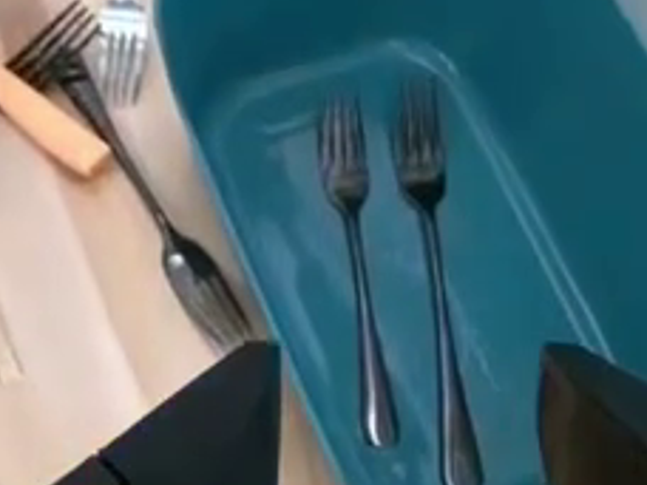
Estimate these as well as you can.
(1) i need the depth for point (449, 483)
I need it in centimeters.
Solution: Approx. 42.5 cm
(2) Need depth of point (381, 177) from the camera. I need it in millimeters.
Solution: Approx. 473 mm
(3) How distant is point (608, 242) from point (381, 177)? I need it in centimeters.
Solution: Approx. 11.6 cm
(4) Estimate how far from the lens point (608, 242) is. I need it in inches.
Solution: Approx. 17.1 in
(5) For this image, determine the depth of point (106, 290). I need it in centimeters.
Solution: Approx. 43.4 cm
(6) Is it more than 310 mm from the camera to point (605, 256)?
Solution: Yep
